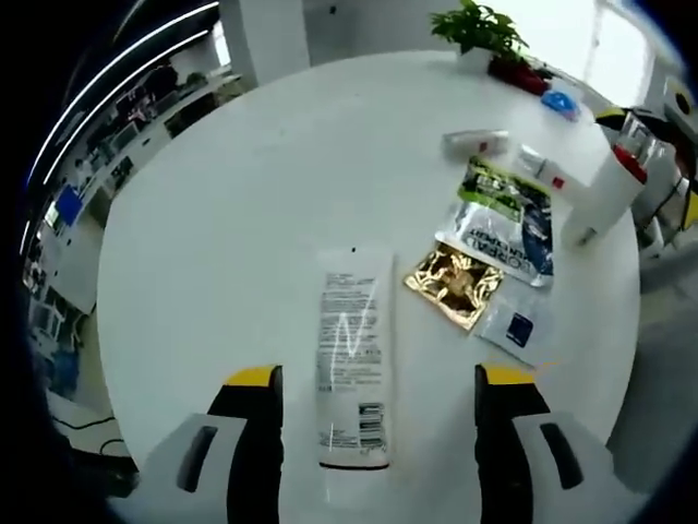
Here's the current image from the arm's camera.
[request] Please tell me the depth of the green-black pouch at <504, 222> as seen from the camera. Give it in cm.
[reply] ~19.9cm
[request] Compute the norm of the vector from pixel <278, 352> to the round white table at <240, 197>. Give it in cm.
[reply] ~19.8cm
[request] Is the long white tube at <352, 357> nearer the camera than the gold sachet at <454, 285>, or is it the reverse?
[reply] The long white tube
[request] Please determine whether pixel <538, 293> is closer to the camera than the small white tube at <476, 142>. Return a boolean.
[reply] True
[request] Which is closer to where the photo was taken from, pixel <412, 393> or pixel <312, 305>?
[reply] Pixel <412, 393>
